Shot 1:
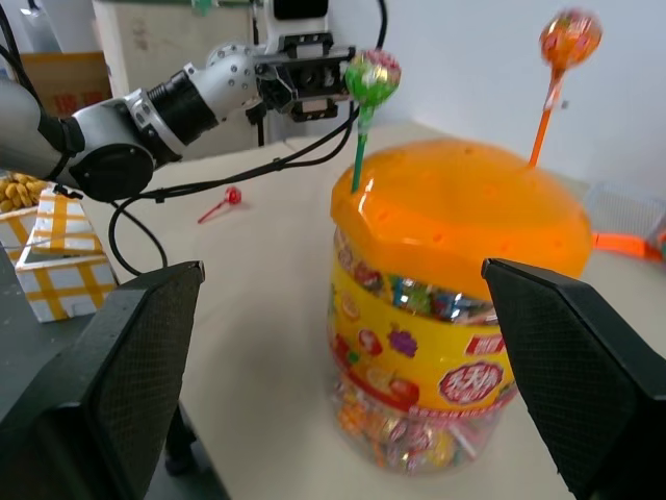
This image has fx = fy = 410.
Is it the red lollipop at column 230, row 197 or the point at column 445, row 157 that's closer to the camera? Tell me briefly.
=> It looks like the point at column 445, row 157 is nearer.
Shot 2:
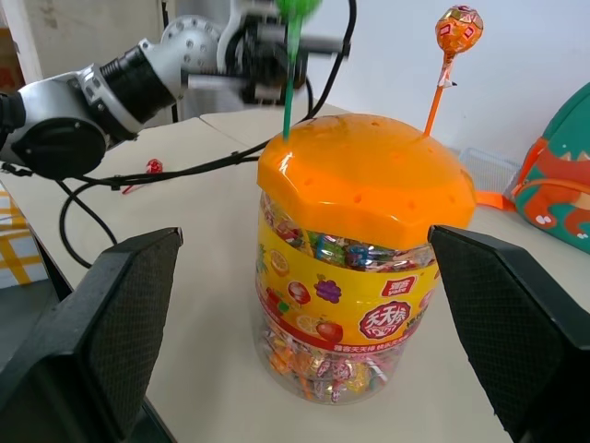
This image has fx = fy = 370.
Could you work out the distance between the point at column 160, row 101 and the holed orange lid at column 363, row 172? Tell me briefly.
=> Close to 21.0cm.
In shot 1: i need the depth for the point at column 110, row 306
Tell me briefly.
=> That's 7.2cm.
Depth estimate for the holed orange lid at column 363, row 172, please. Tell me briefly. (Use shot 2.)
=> Depth: 20.3cm.
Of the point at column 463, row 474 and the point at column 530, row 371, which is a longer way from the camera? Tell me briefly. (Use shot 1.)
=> the point at column 463, row 474
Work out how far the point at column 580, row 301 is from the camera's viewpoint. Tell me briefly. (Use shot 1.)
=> Its depth is about 7.1cm.
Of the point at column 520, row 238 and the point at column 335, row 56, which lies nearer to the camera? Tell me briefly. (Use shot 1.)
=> the point at column 520, row 238
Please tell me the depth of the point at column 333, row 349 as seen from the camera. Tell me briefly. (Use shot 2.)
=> Roughly 25.9cm from the viewpoint.
